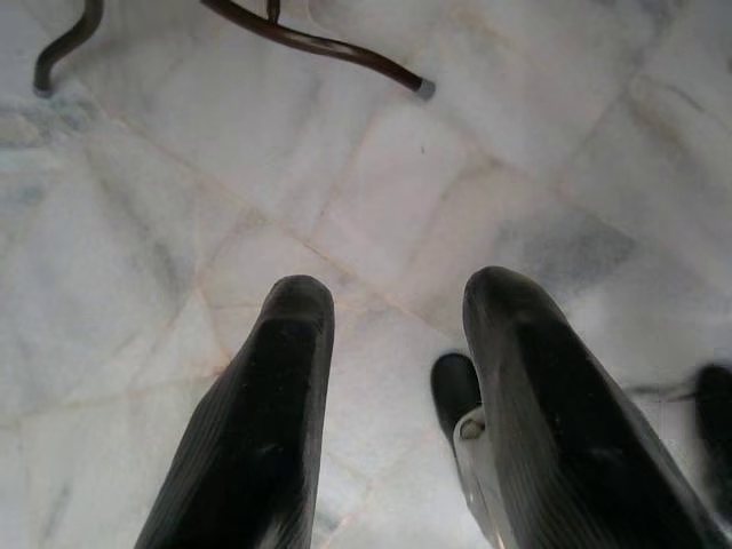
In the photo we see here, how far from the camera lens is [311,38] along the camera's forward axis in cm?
60.4

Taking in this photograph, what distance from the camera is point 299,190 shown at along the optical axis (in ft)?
2.275

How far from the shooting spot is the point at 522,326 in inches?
2.94

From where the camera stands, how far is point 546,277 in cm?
63.9

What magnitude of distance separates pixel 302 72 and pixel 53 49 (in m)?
0.405

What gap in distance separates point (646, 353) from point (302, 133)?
0.569 meters

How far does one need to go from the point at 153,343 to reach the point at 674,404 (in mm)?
729

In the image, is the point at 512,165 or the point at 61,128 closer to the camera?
the point at 512,165

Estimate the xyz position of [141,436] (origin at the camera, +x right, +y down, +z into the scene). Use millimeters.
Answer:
(-335, 241, 695)

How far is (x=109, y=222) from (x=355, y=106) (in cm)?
41.6

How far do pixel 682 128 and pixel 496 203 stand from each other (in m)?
0.271

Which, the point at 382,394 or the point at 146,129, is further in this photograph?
the point at 146,129

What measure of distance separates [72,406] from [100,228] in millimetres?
274

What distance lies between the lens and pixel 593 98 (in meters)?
0.655

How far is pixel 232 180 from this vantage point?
70.7 centimetres

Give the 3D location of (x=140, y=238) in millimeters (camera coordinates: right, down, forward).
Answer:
(-346, -55, 715)

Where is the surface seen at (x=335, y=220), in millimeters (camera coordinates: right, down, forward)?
(-46, -79, 683)

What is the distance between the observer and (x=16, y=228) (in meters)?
0.734

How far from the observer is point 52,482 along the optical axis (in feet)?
2.320

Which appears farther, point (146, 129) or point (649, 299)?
point (146, 129)

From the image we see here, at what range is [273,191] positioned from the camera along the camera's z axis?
0.698 metres
